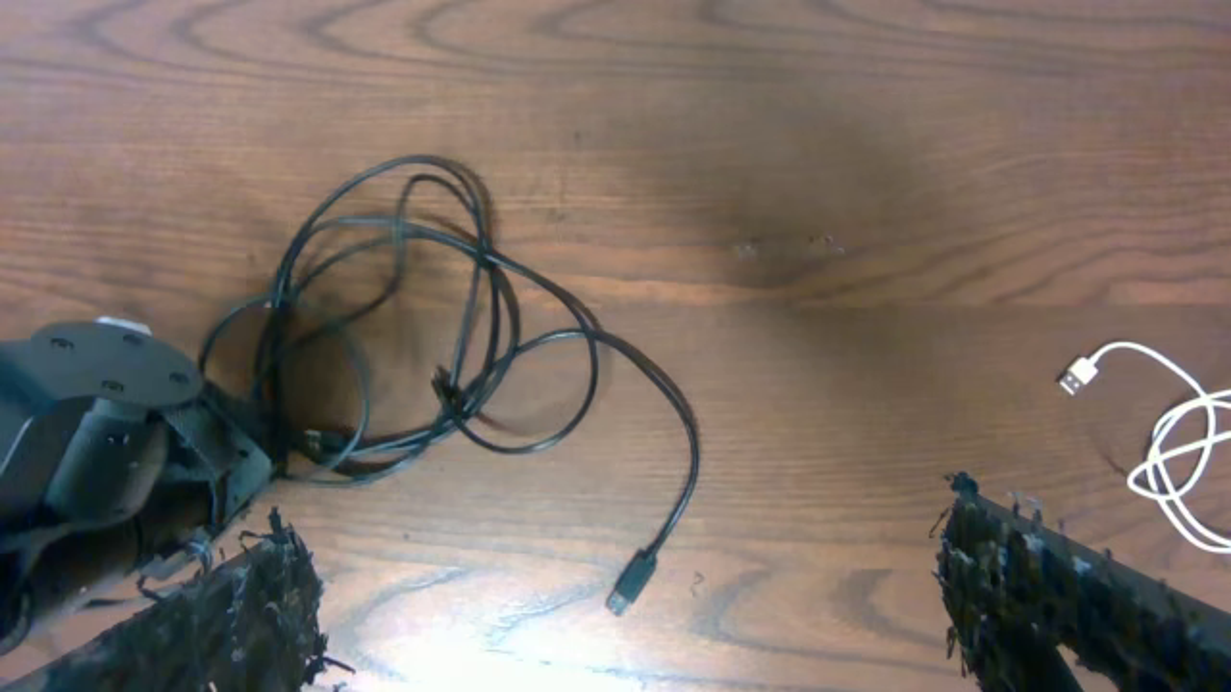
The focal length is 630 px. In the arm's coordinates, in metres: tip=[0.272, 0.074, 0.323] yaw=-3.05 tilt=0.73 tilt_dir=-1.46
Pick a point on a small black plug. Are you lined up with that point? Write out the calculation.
Small black plug: pixel (635, 577)
Where the gripper would land if lowered straight down: (620, 542)
Error right in the image ≈ 0.010 m
Error up in the image ≈ -0.021 m
Image right, in the arm's axes = (cos(yaw), sin(yaw)) = (cos(-3.05), sin(-3.05)) = (-0.996, -0.091)
Image up, in the arm's axes = (-sin(yaw), cos(yaw)) = (0.091, -0.996)
Move = error right * image right + error up * image up = 0.010 * (-0.996, -0.091) + (-0.021) * (0.091, -0.996) = (-0.012, 0.020) m
New position = tip + move = (0.272, 0.074) + (-0.012, 0.020) = (0.260, 0.094) m
Length of the move = sqrt((-0.012)^2 + 0.020^2) = 0.023 m
Lined up (within 0.02 m)? 0.023 >= 0.02, so no
